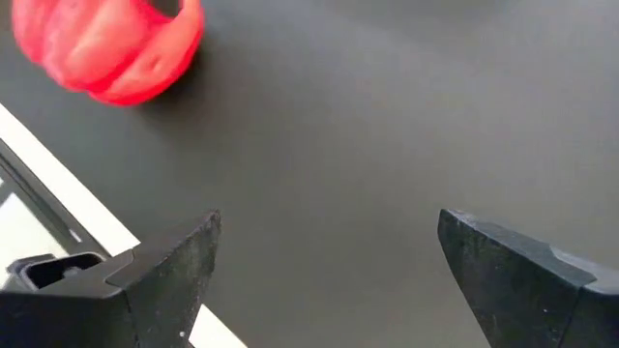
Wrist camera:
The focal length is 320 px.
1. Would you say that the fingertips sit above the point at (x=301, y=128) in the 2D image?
no
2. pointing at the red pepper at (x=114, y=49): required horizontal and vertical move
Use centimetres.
10.5 to the left, 6.0 up
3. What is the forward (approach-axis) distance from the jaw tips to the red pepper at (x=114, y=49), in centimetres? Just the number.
6.8
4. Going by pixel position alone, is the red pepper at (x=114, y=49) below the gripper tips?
no
